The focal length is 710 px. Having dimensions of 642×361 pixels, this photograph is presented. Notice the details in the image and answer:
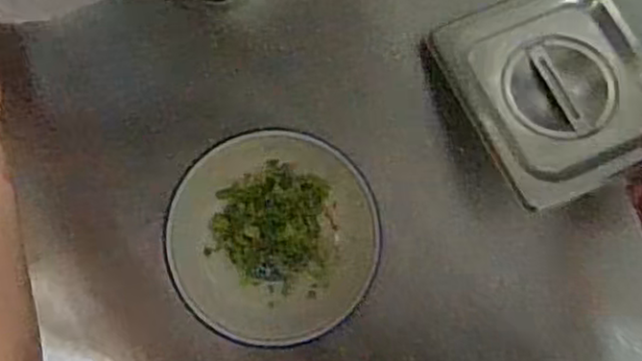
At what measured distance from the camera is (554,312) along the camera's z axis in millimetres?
628

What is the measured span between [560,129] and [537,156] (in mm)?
31

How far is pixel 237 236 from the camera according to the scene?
0.55 m

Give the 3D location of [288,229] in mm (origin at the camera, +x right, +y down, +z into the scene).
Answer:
(-25, 38, 549)

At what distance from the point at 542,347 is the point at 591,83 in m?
0.24

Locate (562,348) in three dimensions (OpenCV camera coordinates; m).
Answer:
(0.216, 0.150, 0.621)

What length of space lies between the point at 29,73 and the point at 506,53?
0.37 metres

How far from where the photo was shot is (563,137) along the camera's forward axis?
1.815 ft

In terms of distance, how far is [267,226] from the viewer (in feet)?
1.80

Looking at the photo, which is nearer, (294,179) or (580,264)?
(294,179)

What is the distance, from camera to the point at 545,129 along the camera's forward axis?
56.0 centimetres

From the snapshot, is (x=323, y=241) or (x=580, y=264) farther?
(x=580, y=264)

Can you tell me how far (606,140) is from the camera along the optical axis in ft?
1.78

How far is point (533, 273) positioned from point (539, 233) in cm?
3.7

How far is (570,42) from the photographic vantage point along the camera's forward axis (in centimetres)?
56.9

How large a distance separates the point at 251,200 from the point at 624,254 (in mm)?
318

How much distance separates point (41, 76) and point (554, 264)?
17.76 inches

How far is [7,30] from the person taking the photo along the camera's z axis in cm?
52.6

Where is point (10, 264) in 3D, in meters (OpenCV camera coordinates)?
(-0.164, 0.045, 0.390)

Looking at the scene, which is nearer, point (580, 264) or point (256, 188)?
point (256, 188)

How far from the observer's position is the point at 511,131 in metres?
0.56
